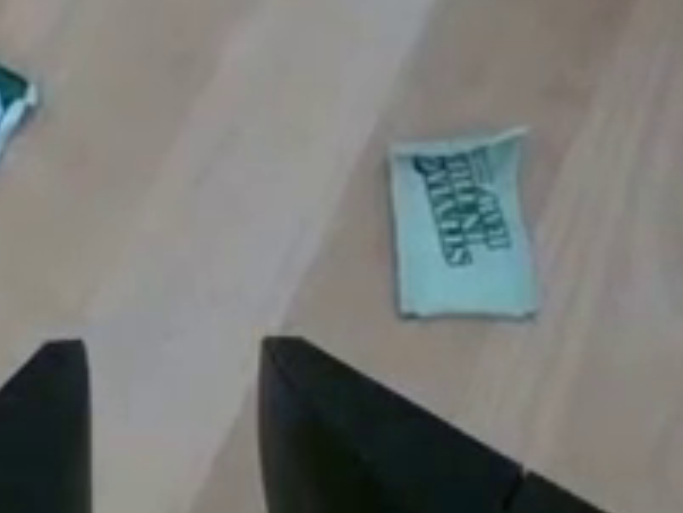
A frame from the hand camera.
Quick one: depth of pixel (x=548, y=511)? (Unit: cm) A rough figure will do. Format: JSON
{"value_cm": 8}
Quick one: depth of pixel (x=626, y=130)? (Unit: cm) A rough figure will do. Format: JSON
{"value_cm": 32}
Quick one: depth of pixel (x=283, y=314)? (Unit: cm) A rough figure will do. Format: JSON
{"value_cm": 30}
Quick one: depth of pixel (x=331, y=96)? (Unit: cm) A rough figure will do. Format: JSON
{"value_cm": 31}
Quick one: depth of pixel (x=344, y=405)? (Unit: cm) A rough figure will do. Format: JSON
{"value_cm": 9}
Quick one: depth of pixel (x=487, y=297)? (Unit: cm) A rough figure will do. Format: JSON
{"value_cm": 30}
